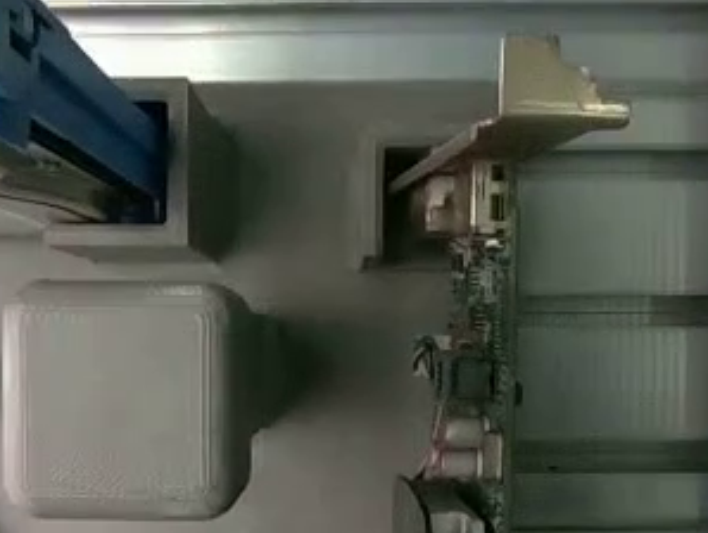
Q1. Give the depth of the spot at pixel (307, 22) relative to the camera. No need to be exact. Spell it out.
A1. two hundred sixty millimetres

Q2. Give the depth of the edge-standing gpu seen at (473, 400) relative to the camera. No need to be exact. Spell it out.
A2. one hundred seventy-seven millimetres

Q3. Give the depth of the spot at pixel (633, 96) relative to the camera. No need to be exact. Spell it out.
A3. two hundred fifty-six millimetres

